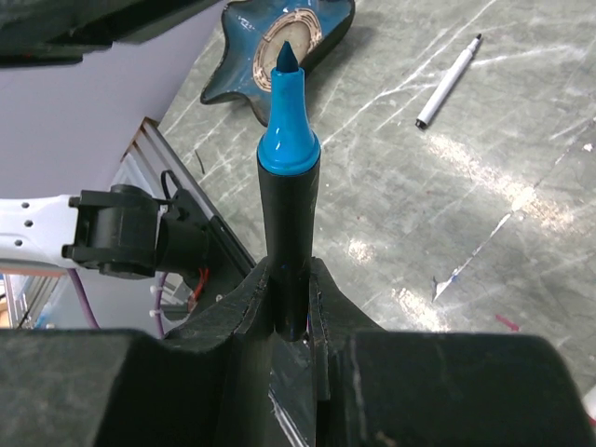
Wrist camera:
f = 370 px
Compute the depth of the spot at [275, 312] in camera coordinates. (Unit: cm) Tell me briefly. It's roughly 12.6 cm from the lens.
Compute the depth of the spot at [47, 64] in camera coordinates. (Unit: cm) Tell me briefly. It's roughly 10.8 cm from the lens.
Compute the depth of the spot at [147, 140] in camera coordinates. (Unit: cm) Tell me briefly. It's roughly 60.8 cm from the lens.
